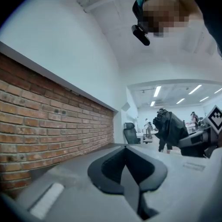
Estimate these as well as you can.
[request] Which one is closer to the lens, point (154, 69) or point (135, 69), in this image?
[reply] point (154, 69)
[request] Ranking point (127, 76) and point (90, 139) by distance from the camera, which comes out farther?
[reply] point (127, 76)
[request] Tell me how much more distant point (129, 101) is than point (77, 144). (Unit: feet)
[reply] 3.6
